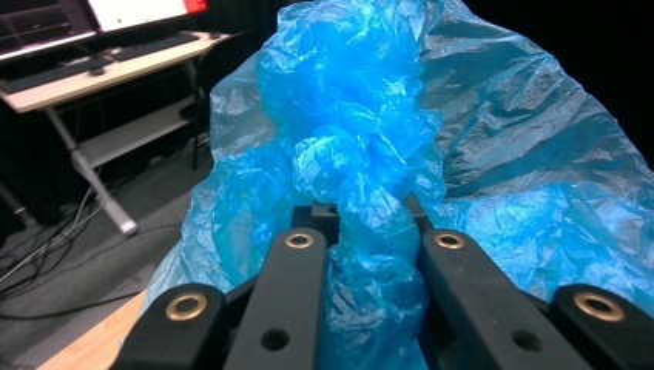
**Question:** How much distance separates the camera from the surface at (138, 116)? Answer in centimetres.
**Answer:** 200 centimetres

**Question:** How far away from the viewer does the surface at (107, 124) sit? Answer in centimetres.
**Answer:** 188 centimetres

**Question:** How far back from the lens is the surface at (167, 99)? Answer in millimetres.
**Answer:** 2093 millimetres

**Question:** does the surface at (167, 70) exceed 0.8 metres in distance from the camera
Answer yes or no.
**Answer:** Yes

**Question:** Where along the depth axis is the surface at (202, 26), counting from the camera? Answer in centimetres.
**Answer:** 215 centimetres

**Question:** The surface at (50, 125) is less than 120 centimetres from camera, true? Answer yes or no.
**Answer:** No

